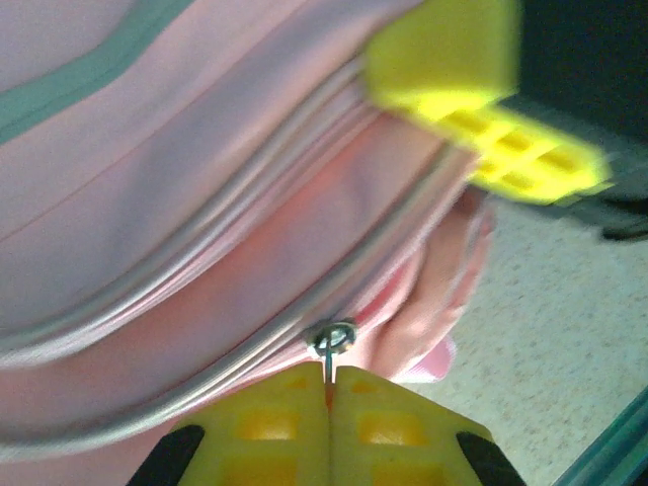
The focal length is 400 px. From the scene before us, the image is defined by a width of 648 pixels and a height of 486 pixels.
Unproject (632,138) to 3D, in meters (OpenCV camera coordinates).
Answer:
(0.058, -0.020, 0.073)

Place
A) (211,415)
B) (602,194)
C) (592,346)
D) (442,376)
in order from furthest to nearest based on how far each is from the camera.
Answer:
1. (592,346)
2. (442,376)
3. (602,194)
4. (211,415)

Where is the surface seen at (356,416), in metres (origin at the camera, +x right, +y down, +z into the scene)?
(0.006, 0.030, 0.068)

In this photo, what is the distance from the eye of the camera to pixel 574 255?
0.990 feet

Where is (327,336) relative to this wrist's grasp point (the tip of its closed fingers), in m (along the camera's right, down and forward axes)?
(0.000, -0.010, 0.009)

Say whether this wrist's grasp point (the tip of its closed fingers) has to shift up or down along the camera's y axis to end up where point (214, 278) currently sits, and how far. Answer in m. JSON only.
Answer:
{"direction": "up", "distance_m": 0.025}

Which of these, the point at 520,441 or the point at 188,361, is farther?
the point at 520,441

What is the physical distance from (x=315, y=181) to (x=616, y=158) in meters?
0.067

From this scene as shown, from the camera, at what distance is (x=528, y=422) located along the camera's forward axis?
274mm

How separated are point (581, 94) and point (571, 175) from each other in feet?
0.070

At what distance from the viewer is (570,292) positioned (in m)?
0.297

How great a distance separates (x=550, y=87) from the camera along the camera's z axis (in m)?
0.076

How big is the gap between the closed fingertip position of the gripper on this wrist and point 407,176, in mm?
56

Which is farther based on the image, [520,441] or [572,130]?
[520,441]

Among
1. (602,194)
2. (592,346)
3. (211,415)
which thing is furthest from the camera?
(592,346)

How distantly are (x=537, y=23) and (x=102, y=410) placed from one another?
138 millimetres

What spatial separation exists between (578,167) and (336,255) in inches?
2.34

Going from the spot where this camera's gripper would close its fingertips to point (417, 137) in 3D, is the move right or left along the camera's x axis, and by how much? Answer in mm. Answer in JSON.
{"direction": "right", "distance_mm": 23}

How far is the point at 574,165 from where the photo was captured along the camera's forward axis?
0.291 ft

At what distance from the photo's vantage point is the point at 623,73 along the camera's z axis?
75mm

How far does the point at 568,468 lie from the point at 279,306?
302 mm

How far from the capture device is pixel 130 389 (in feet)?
0.345

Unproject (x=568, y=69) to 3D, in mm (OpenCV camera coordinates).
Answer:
(48, -34, 76)

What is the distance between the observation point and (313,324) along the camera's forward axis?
0.104 metres

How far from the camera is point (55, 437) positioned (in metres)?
0.104

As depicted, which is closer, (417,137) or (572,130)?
(572,130)

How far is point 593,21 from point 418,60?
0.034 meters
